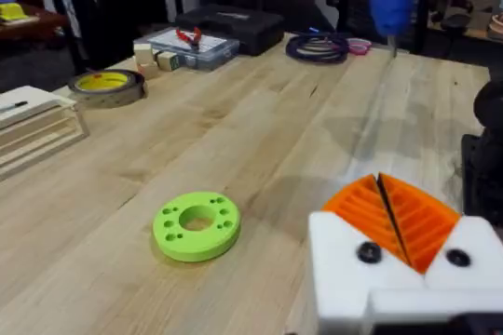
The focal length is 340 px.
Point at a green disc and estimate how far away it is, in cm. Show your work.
Pixel: (191, 246)
Endpoints: (153, 226), (238, 226)
Apparent size = 238 - 153 = 85 px
Physical size ≈ 8.6 cm
Depth = focal length × physical size / apparent size = 340 × 8.6 / 85 = 34.4 cm
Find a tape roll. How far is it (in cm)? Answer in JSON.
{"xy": [108, 88], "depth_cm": 59.9}
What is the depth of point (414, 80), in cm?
74.8
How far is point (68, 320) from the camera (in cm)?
28.4
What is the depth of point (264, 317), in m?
0.30
